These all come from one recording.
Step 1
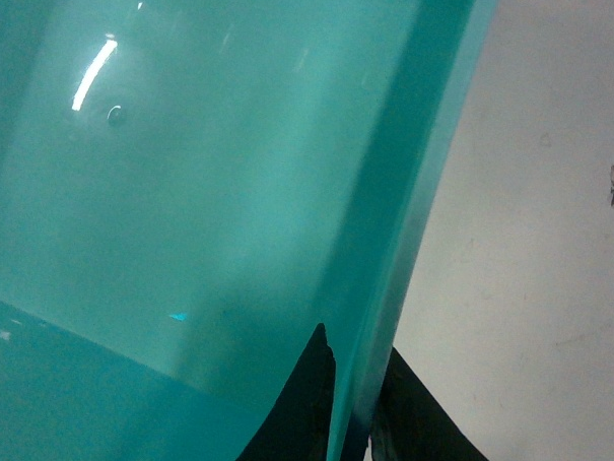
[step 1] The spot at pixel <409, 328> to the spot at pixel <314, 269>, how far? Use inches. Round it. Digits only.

2

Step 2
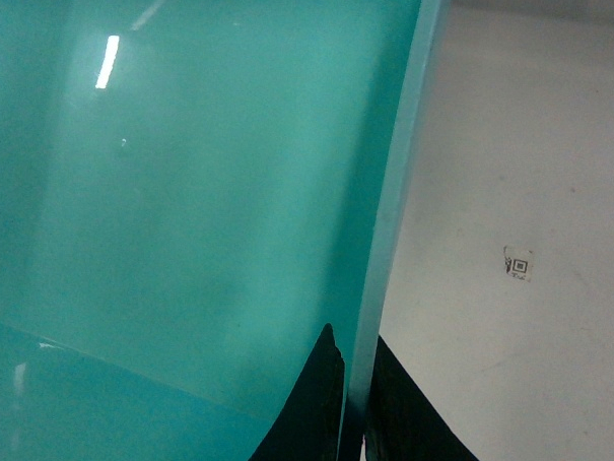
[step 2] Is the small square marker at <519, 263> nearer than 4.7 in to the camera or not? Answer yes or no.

no

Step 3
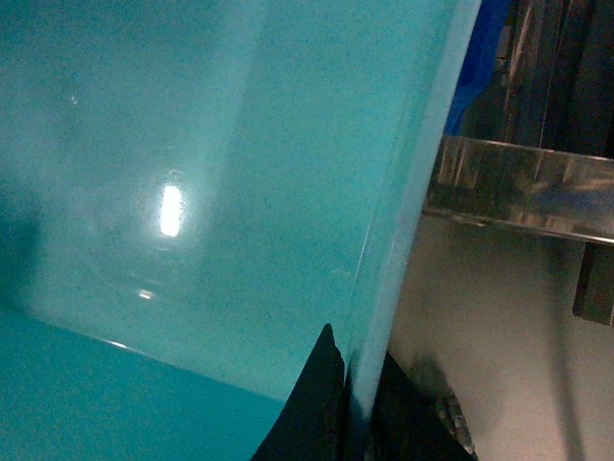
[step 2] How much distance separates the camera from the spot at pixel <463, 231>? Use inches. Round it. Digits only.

11

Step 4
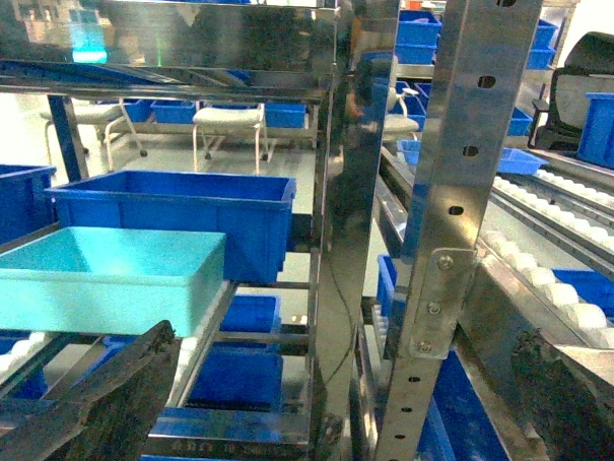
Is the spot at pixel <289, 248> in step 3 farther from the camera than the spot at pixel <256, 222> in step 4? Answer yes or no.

no

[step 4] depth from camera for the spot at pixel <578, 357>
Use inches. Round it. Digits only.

9

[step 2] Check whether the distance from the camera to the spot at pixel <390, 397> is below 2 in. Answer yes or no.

no

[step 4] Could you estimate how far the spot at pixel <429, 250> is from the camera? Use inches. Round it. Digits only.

14

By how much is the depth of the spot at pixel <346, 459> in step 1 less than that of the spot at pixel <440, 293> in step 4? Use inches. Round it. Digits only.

12

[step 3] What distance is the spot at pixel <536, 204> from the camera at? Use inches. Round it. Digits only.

7

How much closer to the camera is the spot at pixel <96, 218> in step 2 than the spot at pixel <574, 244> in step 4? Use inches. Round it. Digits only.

15

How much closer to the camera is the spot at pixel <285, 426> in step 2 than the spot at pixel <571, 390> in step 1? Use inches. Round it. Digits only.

4

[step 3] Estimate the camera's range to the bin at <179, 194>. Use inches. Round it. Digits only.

7

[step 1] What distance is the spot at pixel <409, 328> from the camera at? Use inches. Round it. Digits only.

7

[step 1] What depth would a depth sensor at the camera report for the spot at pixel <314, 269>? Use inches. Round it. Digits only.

7

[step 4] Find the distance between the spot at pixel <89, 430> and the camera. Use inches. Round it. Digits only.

3

